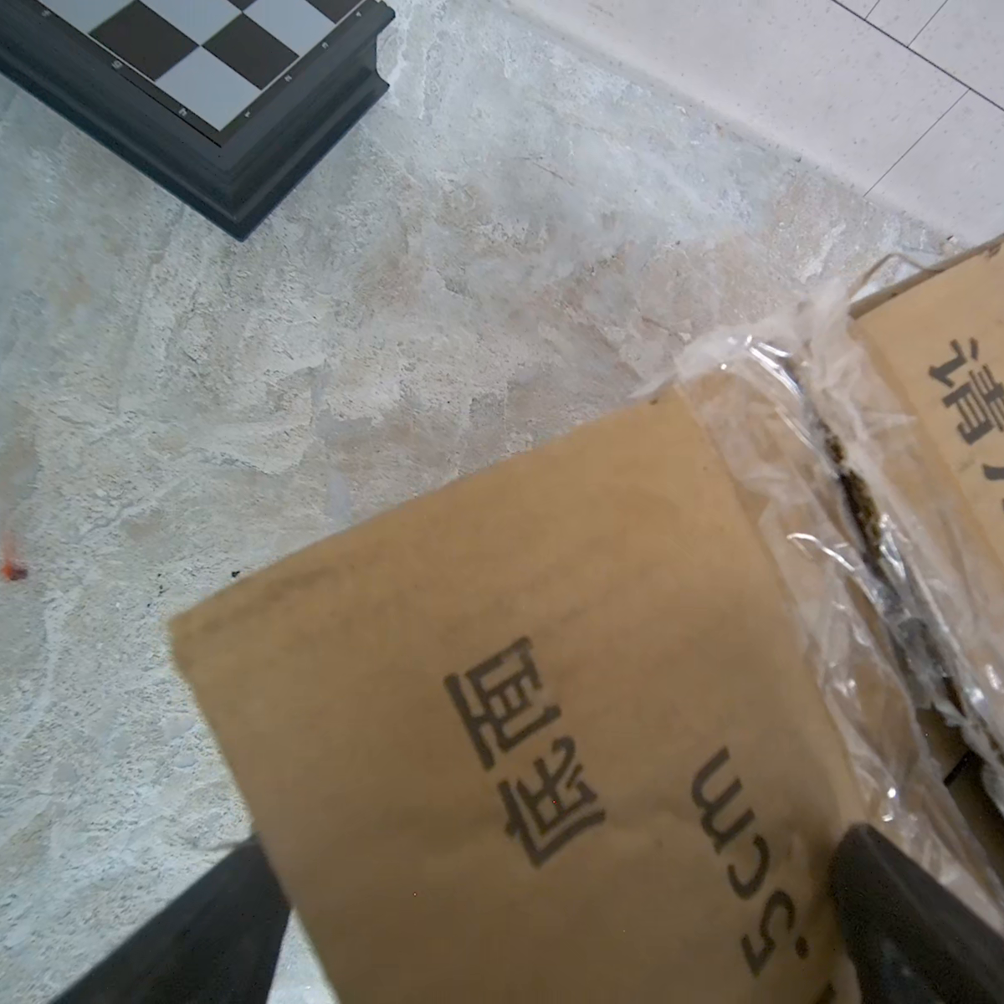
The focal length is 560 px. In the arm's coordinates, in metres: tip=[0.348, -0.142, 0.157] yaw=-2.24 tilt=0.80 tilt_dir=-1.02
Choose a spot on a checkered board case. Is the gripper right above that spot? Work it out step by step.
Checkered board case: at (210, 53)
Where the gripper would land: (430, 765)
Error right in the picture: about -0.110 m
Error up in the picture: about 0.268 m
Picture right, in the arm's axes = (cos(yaw), sin(yaw)) = (cos(-2.24), sin(-2.24)) = (-0.620, -0.784)
Picture up, in the arm's axes = (-sin(yaw), cos(yaw)) = (0.784, -0.620)
Move = error right * picture right + error up * picture up = -0.110 * (-0.620, -0.784) + 0.268 * (0.784, -0.620) = (0.278, -0.080) m
New position = tip + move = (0.348, -0.142) + (0.278, -0.080) = (0.626, -0.222) m
Distance to move = sqrt(0.278^2 + (-0.080)^2) = 0.289 m
Lined up (within 0.02 m)? 0.289 >= 0.02, so no
